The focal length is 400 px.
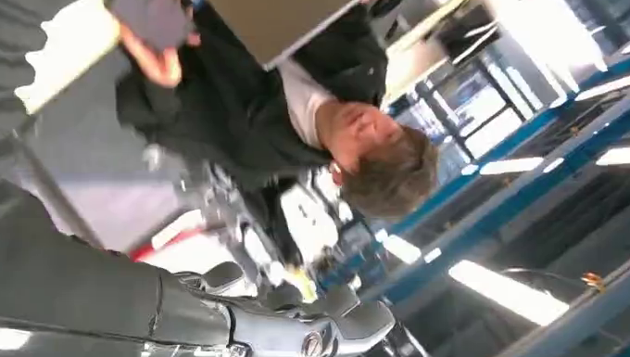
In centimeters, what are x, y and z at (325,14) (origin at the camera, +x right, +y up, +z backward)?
(0.9, 14.2, -35.2)

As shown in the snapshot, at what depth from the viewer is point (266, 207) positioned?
208.9 cm

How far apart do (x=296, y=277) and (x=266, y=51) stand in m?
1.897

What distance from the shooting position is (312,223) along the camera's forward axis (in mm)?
2092

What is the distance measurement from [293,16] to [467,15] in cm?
306.2

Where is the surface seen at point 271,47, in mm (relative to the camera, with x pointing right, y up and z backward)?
(-38, 113, -350)

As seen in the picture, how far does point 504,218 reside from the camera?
421.6cm

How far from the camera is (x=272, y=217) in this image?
2.077 metres

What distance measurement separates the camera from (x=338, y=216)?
2.339 m

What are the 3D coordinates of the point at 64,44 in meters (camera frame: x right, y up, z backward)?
(-0.343, 0.184, -0.530)

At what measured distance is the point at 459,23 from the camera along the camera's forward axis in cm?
301.7

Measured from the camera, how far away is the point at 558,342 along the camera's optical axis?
7.283 feet

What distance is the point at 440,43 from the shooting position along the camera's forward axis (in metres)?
3.033

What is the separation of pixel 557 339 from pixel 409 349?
32.13 inches

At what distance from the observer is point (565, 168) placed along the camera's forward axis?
4.274m
